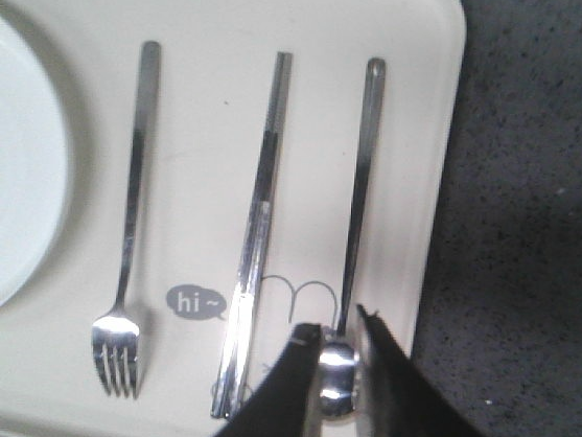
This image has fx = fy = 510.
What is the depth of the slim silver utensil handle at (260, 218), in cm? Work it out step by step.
True span ≈ 18.8 cm
Edge pixels: (224, 418), (290, 54)
Span in the image = √((290 − 224)² + (418 − 54)²) = 370 px
Depth = focal length × true span / span in the image = 510 × 18.8 / 370 = 25.9 cm
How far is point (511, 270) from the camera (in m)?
0.255
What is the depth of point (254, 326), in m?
0.264
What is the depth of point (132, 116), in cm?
26.9
